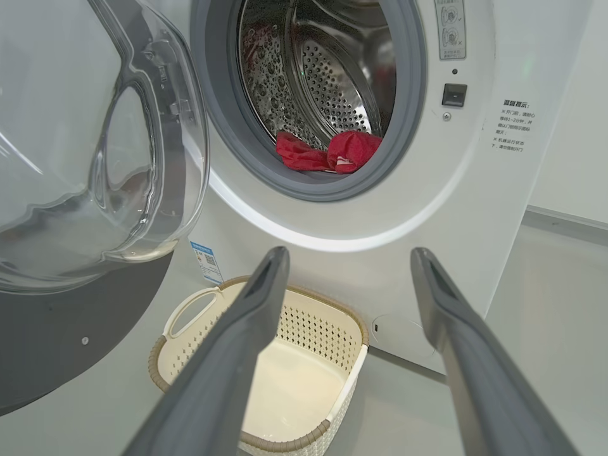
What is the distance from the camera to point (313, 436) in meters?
0.34

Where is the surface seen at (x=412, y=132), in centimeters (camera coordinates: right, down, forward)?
(11.8, -10.6, 33.9)

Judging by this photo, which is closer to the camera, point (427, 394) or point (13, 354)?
point (13, 354)

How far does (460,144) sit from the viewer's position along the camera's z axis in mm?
320

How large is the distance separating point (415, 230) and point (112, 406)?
22.30 inches

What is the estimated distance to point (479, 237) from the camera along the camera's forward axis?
1.120 ft

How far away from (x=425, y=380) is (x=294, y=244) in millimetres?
334

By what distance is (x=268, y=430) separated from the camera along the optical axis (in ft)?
1.51

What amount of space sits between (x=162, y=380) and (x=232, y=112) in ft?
1.27

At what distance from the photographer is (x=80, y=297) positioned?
302mm

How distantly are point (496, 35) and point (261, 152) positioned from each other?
34.3 centimetres

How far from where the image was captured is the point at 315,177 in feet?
1.60

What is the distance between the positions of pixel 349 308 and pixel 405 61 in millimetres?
336

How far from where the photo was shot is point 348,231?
1.492 ft

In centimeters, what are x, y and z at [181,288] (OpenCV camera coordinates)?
(-29.0, 14.3, 76.4)

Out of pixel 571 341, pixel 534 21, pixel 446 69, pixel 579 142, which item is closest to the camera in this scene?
pixel 534 21

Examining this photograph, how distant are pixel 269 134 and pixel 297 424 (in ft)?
1.56

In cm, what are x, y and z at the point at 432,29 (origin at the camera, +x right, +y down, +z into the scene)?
(11.8, -18.3, 28.6)

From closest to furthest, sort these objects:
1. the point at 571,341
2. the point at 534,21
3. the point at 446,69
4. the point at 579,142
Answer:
the point at 534,21, the point at 446,69, the point at 571,341, the point at 579,142

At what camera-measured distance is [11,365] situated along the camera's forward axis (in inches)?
9.57

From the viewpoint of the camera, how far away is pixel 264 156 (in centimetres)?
50.5

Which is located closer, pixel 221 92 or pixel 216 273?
pixel 221 92

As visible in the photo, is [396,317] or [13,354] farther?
[396,317]
